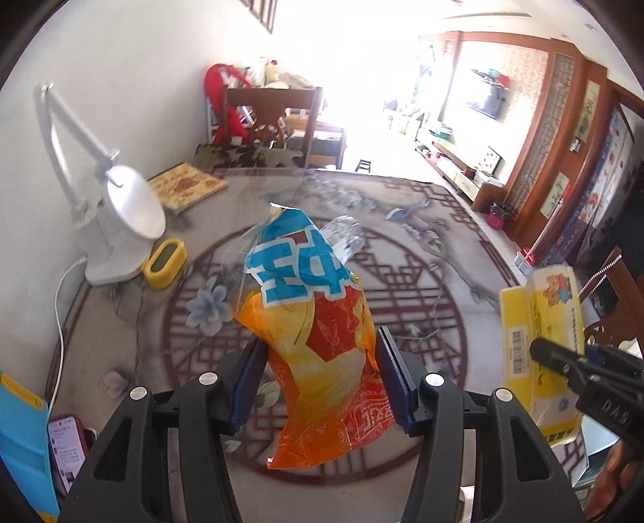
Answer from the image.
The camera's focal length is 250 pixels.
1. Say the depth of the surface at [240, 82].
Maybe 36.9 inches.
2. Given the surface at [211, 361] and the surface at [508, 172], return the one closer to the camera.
I'd say the surface at [211, 361].
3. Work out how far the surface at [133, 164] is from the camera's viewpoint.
Close to 17.5 inches.
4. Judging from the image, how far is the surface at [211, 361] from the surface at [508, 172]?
I get 121.6 inches.
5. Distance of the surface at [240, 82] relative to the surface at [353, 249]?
Looks like 46.7 inches.
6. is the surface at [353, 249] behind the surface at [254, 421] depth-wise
yep
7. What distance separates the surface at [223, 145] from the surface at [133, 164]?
I'd say 13.9 inches.
